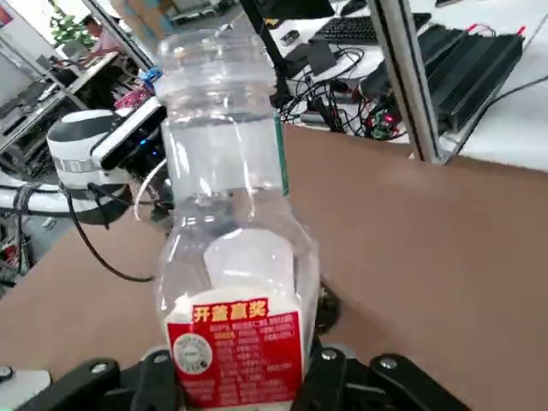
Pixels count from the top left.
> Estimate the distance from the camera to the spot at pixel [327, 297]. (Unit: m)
Approx. 0.554m.
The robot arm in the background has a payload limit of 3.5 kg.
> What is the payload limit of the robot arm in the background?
Its payload limit is 3.5 kg.
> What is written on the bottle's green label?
The label is red, with Chinese writing on it.
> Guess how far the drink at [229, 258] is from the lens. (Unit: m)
Approx. 0.101m.
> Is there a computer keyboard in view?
Yes, there is a black keyboard on the white table in the background.
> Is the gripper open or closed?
The gripper is open, with its black jaws apart on either side of the bottle.
